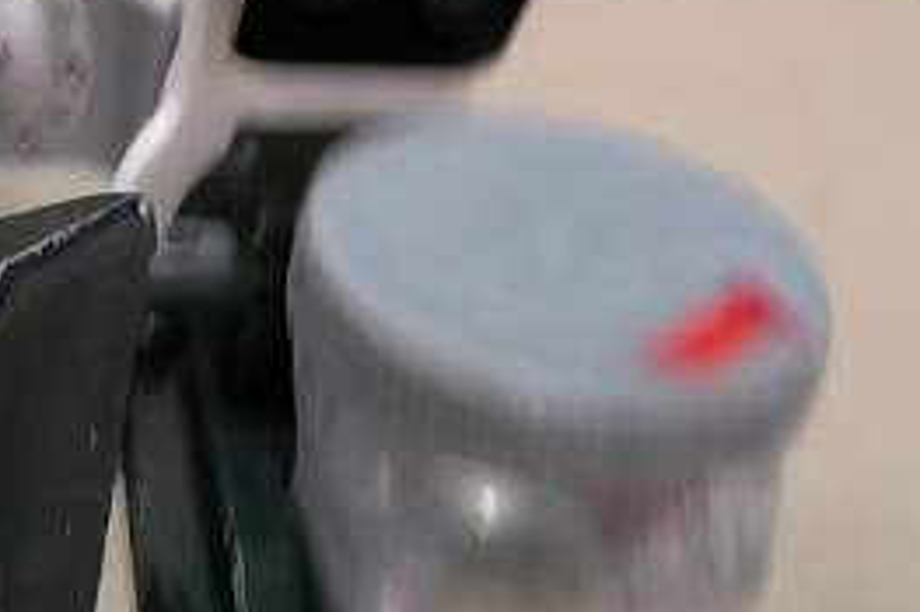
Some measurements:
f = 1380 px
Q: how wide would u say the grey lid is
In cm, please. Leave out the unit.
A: 4.6
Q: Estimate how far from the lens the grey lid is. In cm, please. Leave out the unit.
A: 11.6
